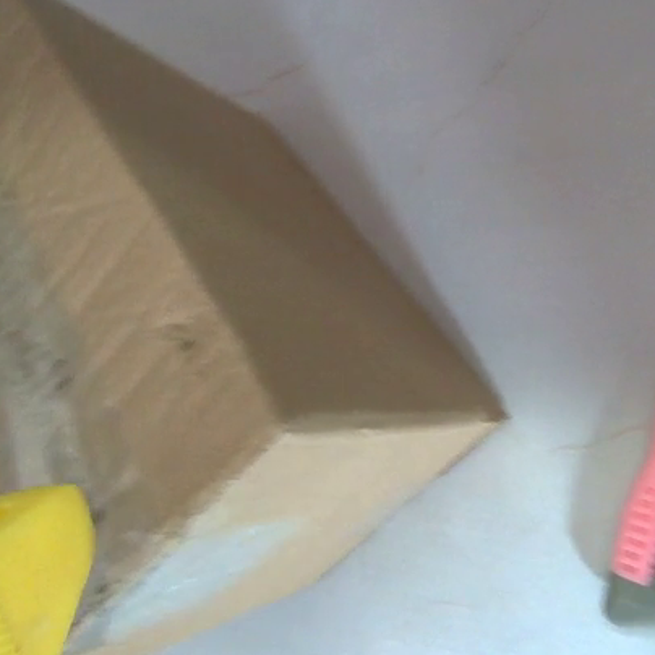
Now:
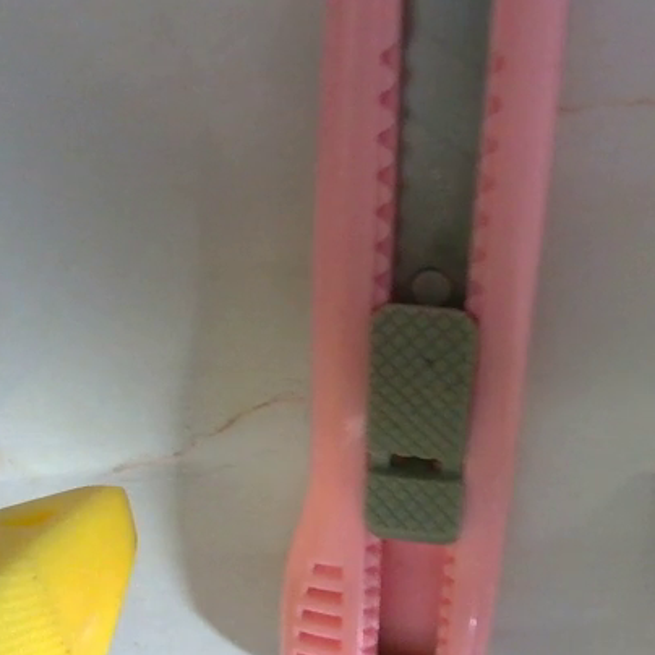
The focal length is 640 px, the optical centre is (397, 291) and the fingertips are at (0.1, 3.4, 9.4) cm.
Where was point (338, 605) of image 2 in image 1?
[647, 513]
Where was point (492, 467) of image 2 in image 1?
out of view
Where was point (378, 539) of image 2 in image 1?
out of view
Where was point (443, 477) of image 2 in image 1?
out of view
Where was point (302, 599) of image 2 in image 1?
[631, 509]
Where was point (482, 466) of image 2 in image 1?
out of view
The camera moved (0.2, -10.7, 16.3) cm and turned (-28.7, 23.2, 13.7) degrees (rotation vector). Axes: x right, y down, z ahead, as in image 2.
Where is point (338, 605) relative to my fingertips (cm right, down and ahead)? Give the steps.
Match in image 1: (647, 513)
Lens distortion: small
Corrected for the turn = (647, 513) rotated by (28.7, -23.2, -13.7) degrees = (374, 149)
Disparity in y = 149 - 605 = -456 px
Pixels from centre = 149 - 291 = -142 px
Depth = (focal length × move down - pixels from centre × move ahead) / disparity = (640 × (-10.7) - (-142) × 16.3) / (-456) = (-6848 - (-2314.6)) / (-456) = -4533.4 / (-456) = 9.9 cm
Right of the camera = (x - centre x) × depth / focal length = (338 - 397) × 9.9 / 640 = -0.9 cm
Down from the camera = (y - centre y) × depth / focal length = (605 - 291) × 9.9 / 640 = 4.9 cm
Offset = (right, down, depth) - fingertips = (-0.9, 4.9, 9.9) - (0.1, 3.4, 9.4) = (-1.0, 1.5, 0.5) cm
Would the fingertips close on that exact spot? maybe
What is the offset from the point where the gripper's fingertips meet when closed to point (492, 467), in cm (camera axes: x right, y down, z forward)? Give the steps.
Match in image 1: out of view, so can't triangulate
Estimated depth ≈ 9.1 cm
Right of the camera = (x - centre x) × depth / focal length = (492 - 397) × 9.1 / 640 = 1.4 cm
Down from the camera = (y - centre y) × depth / focal length = (467 - 291) × 9.1 / 640 = 2.5 cm
Offset = (right, down, depth) - fingertips = (1.4, 2.5, 9.1) - (0.1, 3.4, 9.4) = (1.3, -0.9, -0.3) cm
Would the fingertips close on that exact spot? yes
